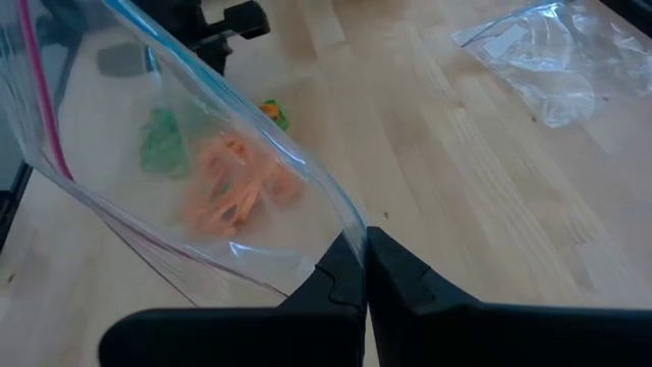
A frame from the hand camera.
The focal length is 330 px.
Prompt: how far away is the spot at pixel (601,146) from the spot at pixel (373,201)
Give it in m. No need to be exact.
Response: It's about 0.21 meters.

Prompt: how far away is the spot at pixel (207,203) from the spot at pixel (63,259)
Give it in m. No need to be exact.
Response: It's about 0.15 meters.

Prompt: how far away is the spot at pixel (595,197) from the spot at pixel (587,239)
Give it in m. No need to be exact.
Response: It's about 0.04 meters.

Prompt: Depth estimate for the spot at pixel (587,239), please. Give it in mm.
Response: Looks like 250 millimeters.

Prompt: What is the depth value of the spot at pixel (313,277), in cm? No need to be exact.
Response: The camera is 7 centimeters from the spot at pixel (313,277).

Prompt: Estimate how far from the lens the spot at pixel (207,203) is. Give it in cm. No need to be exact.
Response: That's 33 centimeters.

